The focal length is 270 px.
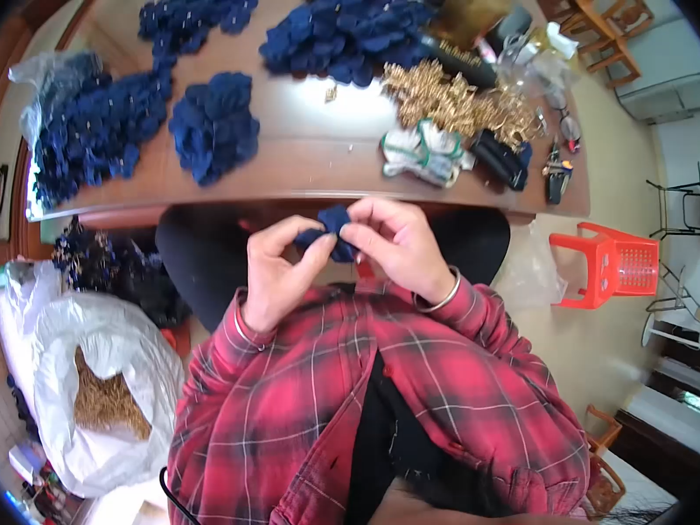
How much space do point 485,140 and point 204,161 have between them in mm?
399

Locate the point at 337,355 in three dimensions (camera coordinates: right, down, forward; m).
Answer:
(-0.010, 0.080, 0.222)

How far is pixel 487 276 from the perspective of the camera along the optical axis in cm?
47.0

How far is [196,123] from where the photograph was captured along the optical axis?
247mm

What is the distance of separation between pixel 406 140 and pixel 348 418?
1.059 feet

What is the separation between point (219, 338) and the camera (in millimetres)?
285

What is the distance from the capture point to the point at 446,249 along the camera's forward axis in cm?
43.0

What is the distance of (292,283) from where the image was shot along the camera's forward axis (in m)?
0.247

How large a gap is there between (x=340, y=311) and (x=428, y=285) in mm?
119

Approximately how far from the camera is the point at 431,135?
1.027 ft

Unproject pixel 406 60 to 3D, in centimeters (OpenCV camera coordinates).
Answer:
(8.1, -27.8, 29.2)

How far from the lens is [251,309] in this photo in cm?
25.8

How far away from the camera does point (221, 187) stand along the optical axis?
330 mm

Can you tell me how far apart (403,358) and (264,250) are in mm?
156

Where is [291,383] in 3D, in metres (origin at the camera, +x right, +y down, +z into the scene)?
(-0.049, 0.102, 0.207)

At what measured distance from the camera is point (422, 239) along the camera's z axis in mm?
241

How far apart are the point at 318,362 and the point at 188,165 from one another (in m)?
0.284
